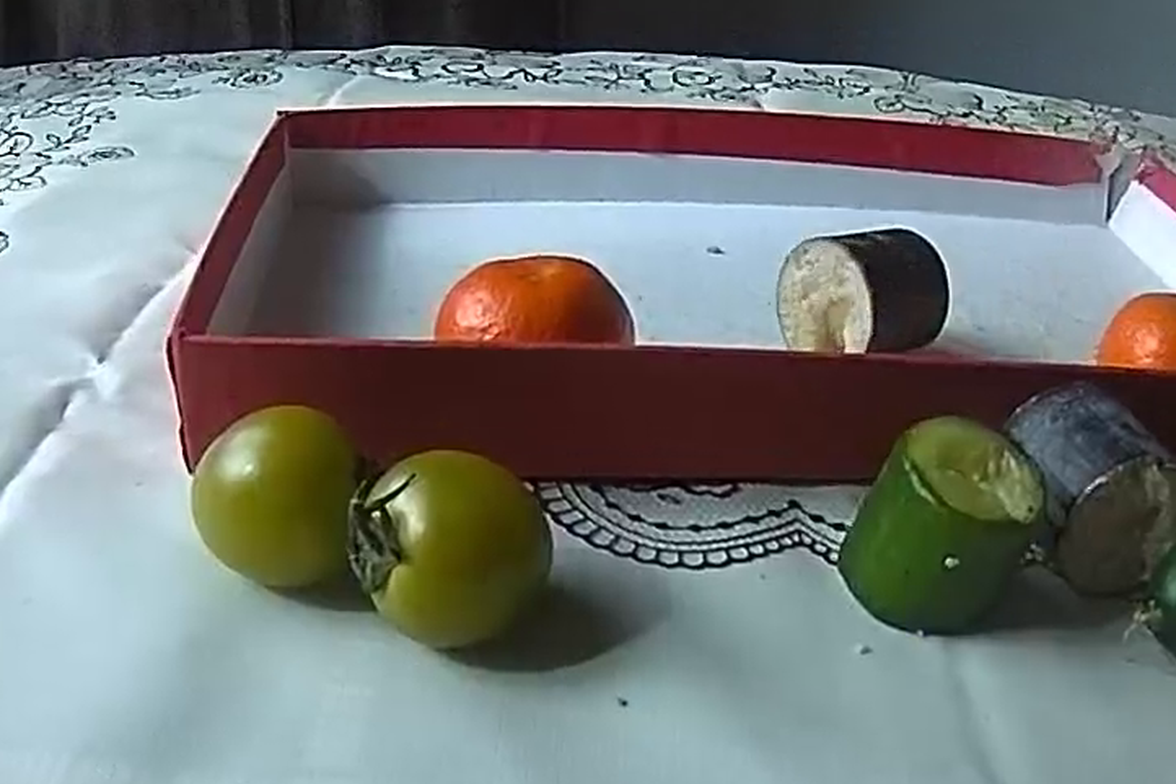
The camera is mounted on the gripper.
<question>Which 3D move takes the green tomato at (x=445, y=527) to the orange at (x=509, y=299), stated as camera left/right, up/down and forward/back distances? (in metres)</question>
<answer>Right 0.011 m, up 0.050 m, forward 0.056 m</answer>
<question>Is the green tomato at (x=445, y=527) too wide to go between the gripper's fingers at their full opening of 0.062 m?</question>
<answer>No</answer>
